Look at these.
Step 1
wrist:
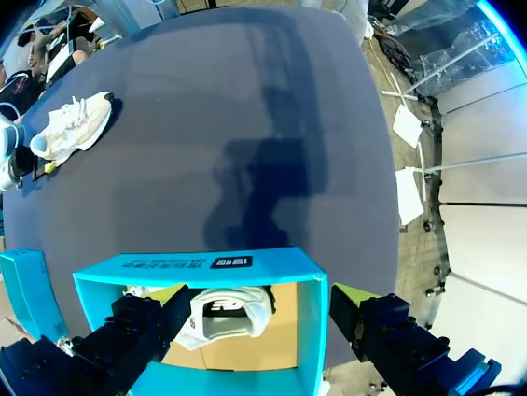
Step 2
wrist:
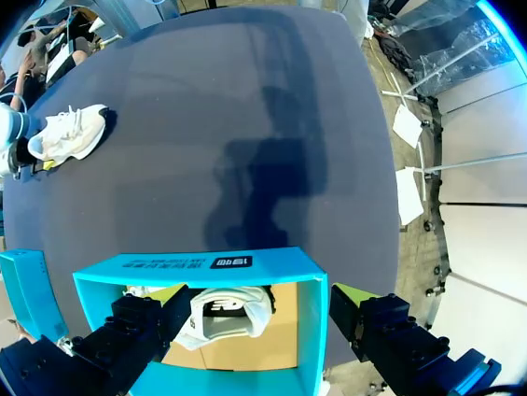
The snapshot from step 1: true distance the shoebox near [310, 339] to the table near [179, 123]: 441 mm
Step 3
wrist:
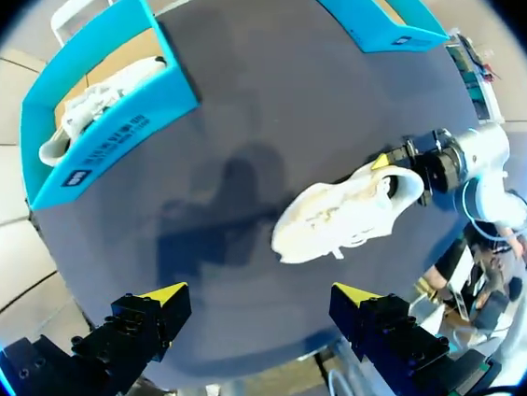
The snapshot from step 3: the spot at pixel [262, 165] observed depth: 344 mm
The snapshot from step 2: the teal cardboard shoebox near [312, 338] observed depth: 231 mm
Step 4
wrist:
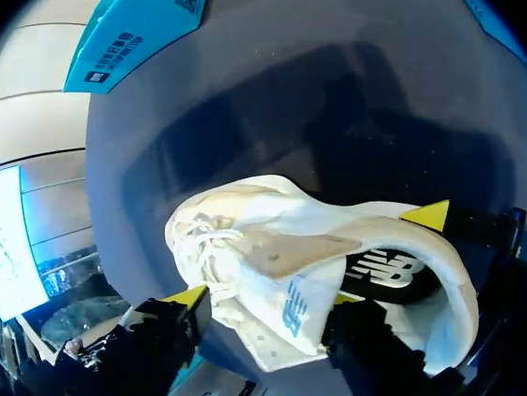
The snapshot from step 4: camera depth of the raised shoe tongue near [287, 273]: 75 mm
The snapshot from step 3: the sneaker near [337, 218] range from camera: 276 mm
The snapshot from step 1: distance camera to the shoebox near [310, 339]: 242 mm
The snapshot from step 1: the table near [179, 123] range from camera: 337 mm
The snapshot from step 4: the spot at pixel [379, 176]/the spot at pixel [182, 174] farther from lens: the spot at pixel [182, 174]
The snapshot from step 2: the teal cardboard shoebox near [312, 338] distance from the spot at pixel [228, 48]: 580 mm
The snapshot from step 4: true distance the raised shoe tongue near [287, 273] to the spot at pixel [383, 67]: 190 mm
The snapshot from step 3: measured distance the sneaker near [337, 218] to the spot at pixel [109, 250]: 457 mm
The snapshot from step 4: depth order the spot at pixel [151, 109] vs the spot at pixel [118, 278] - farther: the spot at pixel [118, 278]
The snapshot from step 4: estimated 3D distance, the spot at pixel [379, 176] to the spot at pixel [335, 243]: 104 mm
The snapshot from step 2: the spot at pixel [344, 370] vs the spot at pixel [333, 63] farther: the spot at pixel [344, 370]
